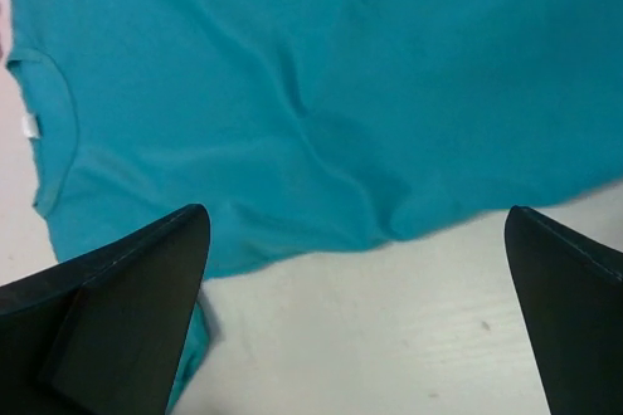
- distance left right from fingers to the teal t-shirt @ (335,35)?
- left by 11 millimetres
- Is the gripper going to be short of the teal t-shirt @ (335,35) even after moving 95 millimetres in the direction it points?
- yes
